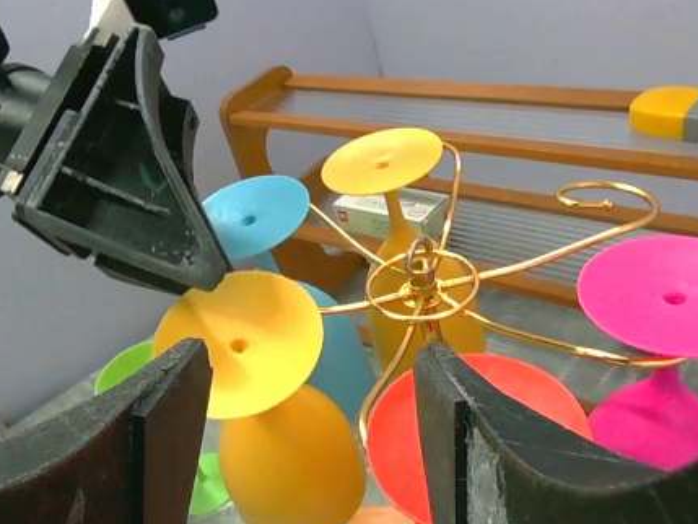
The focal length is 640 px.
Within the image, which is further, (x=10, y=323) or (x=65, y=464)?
(x=10, y=323)

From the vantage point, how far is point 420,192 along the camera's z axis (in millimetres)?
650

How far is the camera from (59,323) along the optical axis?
0.81 meters

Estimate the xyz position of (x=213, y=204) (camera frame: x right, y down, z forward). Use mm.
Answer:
(-81, -35, 384)

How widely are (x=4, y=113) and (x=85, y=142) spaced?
0.05 m

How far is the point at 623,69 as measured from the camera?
2.363ft

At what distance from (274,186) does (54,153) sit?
0.489ft

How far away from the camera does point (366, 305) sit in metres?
0.32

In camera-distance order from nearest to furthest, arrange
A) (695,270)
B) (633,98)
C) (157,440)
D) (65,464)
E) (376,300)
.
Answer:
(65,464) < (157,440) < (695,270) < (376,300) < (633,98)

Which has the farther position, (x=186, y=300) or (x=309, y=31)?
(x=309, y=31)

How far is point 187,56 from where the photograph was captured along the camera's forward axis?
80.8cm

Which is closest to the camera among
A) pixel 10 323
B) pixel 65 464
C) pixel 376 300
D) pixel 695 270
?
pixel 65 464

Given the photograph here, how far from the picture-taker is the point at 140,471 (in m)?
0.10

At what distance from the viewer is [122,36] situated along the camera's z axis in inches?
11.10

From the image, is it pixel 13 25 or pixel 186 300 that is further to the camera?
pixel 13 25

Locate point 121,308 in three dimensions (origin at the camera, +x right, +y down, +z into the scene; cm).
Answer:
(-31.1, 6.3, 86.4)

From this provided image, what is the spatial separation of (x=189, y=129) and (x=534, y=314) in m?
0.54

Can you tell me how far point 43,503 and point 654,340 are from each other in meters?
0.22

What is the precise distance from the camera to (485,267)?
59.6 centimetres

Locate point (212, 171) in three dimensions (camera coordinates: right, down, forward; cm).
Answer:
(-19.0, -12.5, 88.8)

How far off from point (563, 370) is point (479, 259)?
0.16m

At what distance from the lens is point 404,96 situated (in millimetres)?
609

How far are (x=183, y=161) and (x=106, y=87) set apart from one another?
4.5cm
